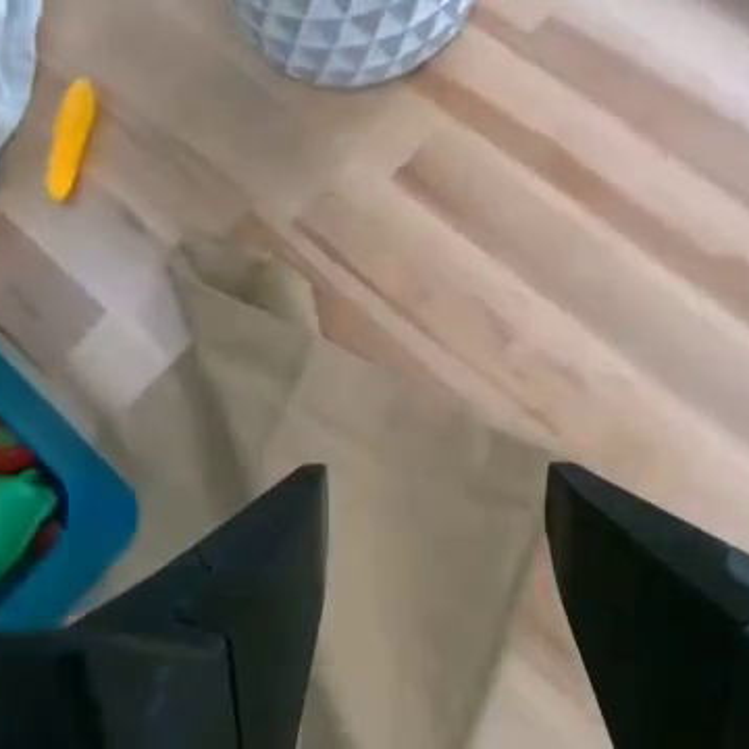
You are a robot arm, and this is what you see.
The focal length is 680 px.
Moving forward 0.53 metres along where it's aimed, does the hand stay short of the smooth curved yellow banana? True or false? False.
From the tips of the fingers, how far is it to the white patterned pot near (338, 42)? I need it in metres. The white patterned pot is located 0.247 metres from the end effector's fingertips.
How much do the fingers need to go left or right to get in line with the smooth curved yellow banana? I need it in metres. The lateral move that lines the hand up with the smooth curved yellow banana is 0.165 metres to the left.
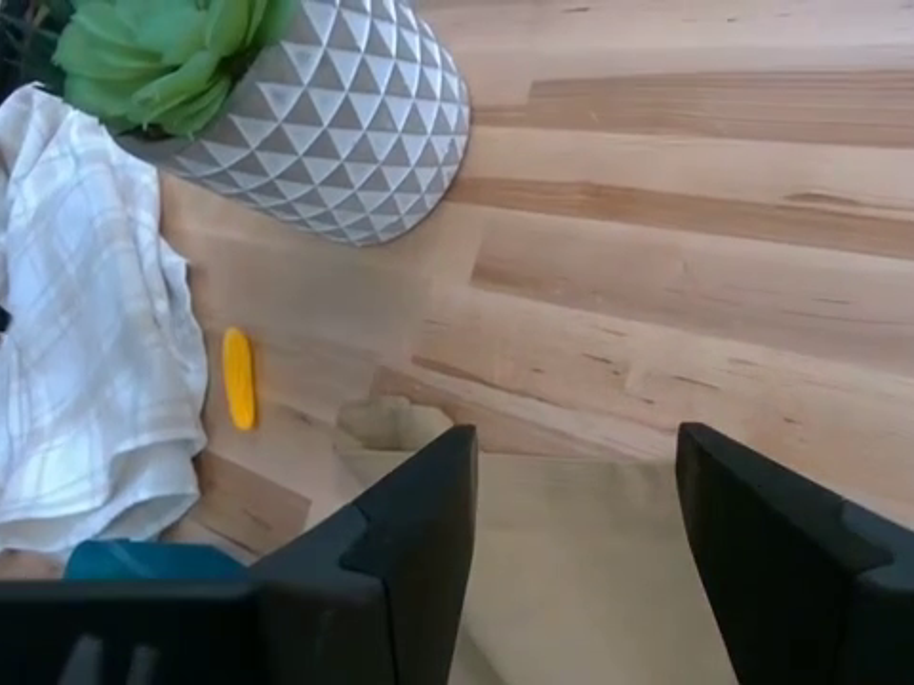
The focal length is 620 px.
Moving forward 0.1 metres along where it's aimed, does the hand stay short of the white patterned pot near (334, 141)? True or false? True.
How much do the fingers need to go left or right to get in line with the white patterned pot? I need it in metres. The lateral move that lines the hand up with the white patterned pot is 0.093 metres to the left.
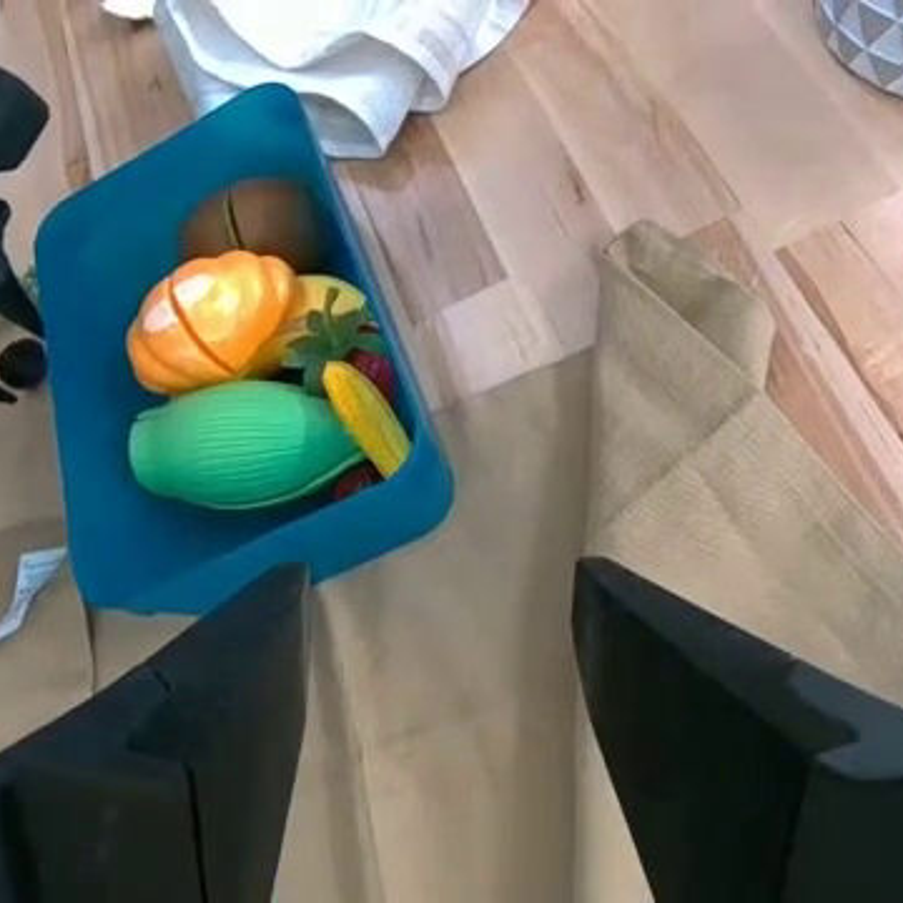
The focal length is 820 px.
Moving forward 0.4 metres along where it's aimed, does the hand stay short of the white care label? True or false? False.
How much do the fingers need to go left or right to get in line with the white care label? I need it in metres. The lateral move that lines the hand up with the white care label is 0.159 metres to the left.
